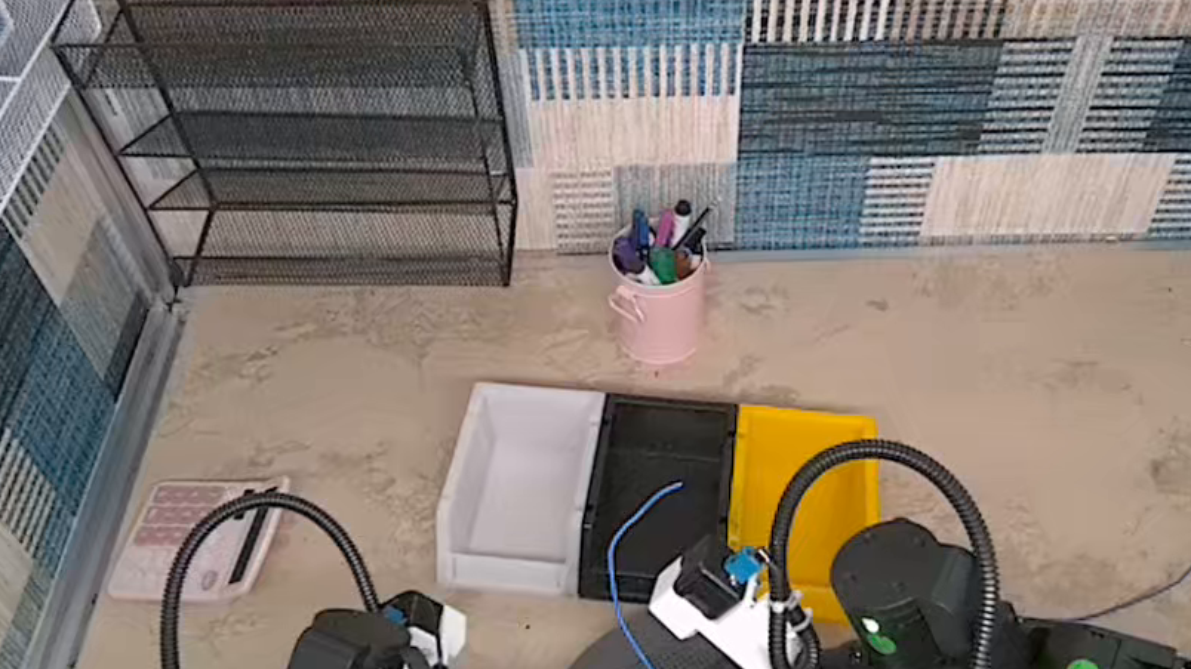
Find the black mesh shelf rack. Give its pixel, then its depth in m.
(289, 117), 1.128 m
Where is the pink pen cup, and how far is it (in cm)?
(665, 324), 110.4 cm
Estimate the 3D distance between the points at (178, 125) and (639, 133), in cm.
45.2
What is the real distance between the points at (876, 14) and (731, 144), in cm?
19.9
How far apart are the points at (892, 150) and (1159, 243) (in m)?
0.35
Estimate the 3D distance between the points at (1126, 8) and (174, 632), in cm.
97.0
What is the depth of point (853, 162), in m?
1.21
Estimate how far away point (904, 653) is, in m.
0.55
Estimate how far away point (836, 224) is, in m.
1.26
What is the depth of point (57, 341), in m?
1.06
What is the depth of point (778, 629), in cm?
59.1
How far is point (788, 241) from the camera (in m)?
1.28
